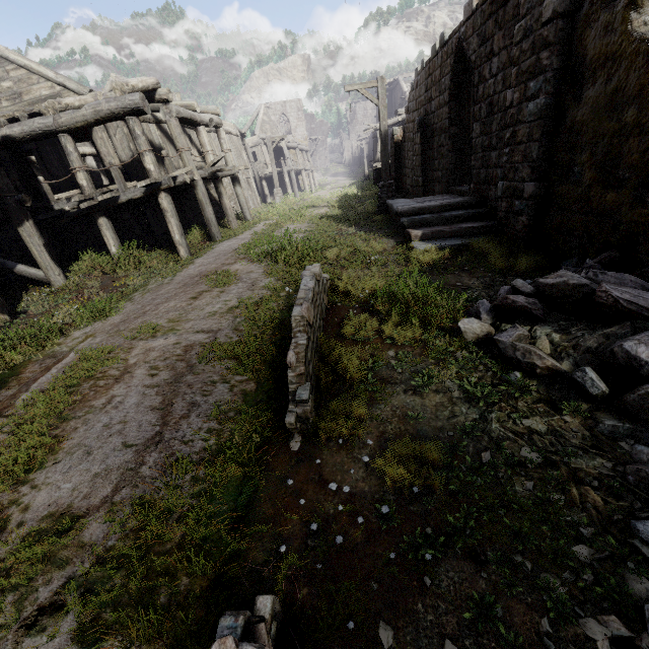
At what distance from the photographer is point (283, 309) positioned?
6.07 m

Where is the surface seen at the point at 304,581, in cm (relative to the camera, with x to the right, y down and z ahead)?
(-15, 191, 241)

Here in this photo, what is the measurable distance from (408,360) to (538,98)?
5.75 m

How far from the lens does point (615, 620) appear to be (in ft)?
6.52

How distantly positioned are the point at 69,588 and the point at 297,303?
10.7 feet

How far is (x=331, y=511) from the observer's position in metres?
2.82

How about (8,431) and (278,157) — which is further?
(278,157)

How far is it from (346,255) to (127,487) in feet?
22.9

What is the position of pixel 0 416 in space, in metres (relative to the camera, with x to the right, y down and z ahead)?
(-4.28, 1.21, 4.29)

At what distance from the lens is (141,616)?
2.07 m

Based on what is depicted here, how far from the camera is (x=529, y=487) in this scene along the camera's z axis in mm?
2744

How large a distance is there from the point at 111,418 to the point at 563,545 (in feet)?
15.2

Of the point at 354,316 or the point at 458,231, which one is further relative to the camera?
the point at 458,231

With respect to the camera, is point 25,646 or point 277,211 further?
point 277,211

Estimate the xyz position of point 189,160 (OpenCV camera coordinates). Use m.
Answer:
(-5.07, -6.14, 12.16)

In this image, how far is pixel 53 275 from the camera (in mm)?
9852

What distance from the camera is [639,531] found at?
236 cm

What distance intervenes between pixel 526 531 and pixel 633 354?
203cm

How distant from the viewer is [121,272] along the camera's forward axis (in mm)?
10844

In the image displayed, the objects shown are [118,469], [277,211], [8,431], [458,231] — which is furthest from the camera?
[277,211]

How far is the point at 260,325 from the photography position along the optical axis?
18.4 ft

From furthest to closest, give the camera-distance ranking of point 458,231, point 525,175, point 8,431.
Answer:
1. point 458,231
2. point 525,175
3. point 8,431

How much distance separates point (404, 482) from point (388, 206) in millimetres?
10867
